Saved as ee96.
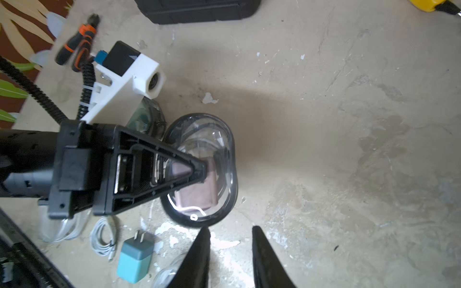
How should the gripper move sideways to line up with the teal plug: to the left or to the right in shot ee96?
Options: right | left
left
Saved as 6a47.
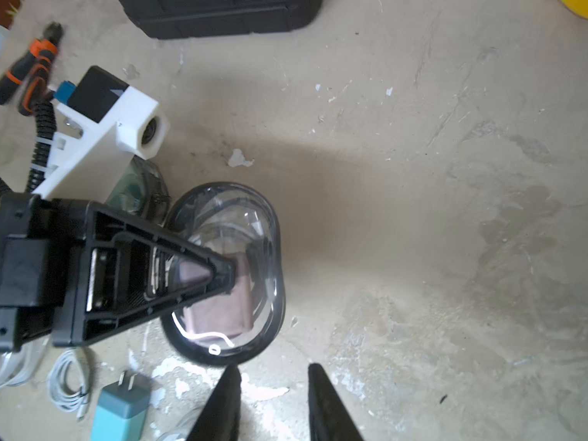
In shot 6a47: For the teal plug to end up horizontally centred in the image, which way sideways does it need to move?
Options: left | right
right
